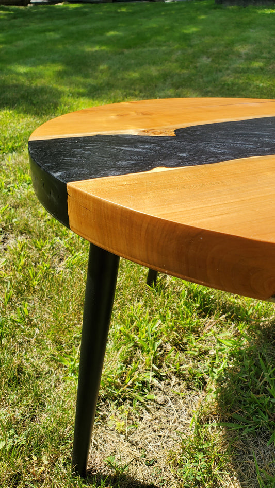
> Work out how far the metal leg foot at (93, 347) is from the camera's viewpoint.
886mm
> Sanity check: how long is the metal leg foot at (93, 347) really?
360mm
